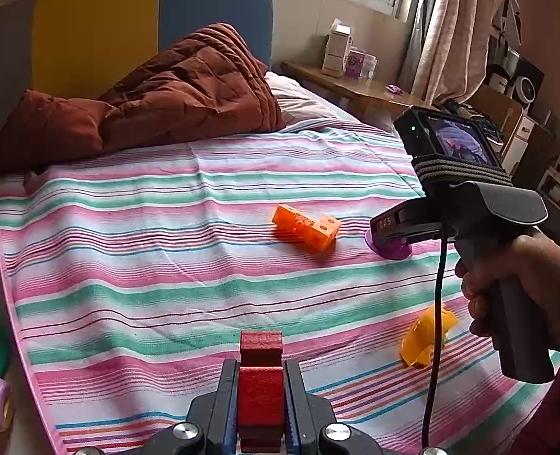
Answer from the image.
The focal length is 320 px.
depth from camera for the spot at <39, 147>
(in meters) 0.329m
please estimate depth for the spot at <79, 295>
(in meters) 0.199m
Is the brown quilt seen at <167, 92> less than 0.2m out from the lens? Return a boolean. false
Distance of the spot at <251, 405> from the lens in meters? 0.093m
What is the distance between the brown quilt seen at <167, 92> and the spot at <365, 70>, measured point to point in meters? 1.238m
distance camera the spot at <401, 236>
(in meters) 0.264m
